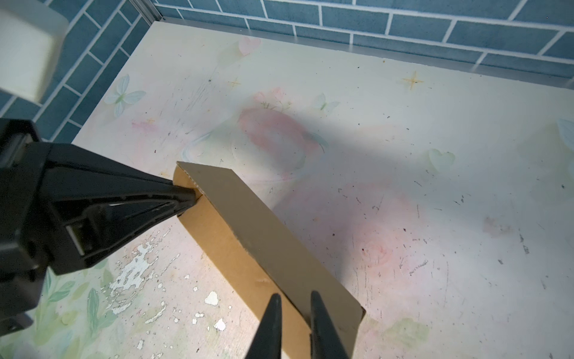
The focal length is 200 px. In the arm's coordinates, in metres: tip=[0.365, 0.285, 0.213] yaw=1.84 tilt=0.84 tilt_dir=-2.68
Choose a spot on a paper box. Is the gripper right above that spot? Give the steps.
Paper box: at (260, 257)
Spot straight below the gripper: (295, 299)
Offset right in the image: about -0.019 m
Offset up in the image: about 0.020 m
Image right, in the arm's axes = (cos(yaw), sin(yaw)) = (cos(1.84), sin(1.84)) = (-0.266, 0.964)
Image up, in the arm's axes = (-sin(yaw), cos(yaw)) = (-0.964, -0.266)
Move = offset right * image right + offset up * image up = -0.019 * (-0.266, 0.964) + 0.020 * (-0.964, -0.266) = (-0.014, -0.024) m
New position = tip + move = (0.365, 0.285) + (-0.014, -0.024) = (0.351, 0.261) m
Length of the move = sqrt((-0.014)^2 + (-0.024)^2) = 0.028 m
Lined up (within 0.02 m)? 0.028 >= 0.02, so no
